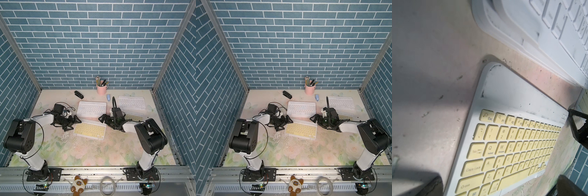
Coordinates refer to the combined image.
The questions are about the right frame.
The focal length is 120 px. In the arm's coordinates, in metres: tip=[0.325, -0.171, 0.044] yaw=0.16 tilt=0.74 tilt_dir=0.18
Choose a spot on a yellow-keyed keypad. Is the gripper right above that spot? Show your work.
Yellow-keyed keypad: pixel (510, 153)
Spot straight below the gripper: (482, 157)
Offset right in the image ≈ 0.039 m
Offset up in the image ≈ -0.021 m, after correcting for the viewing angle (in raw pixels, the point is above the landing spot)
Image right, in the arm's axes = (cos(yaw), sin(yaw)) = (cos(0.16), sin(0.16)) = (0.987, 0.159)
Image up, in the arm's axes = (-sin(yaw), cos(yaw)) = (-0.159, 0.987)
Move = offset right · image right + offset up · image up = 0.039 · (0.987, 0.159) + (-0.021) · (-0.159, 0.987) = (0.042, -0.015) m
Goal = tip + move = (0.325, -0.171) + (0.042, -0.015) = (0.367, -0.186) m
Distance to move = √(0.042² + (-0.015)²) = 0.045 m
Lined up (within 0.02 m)? 0.045 ≥ 0.02, so no
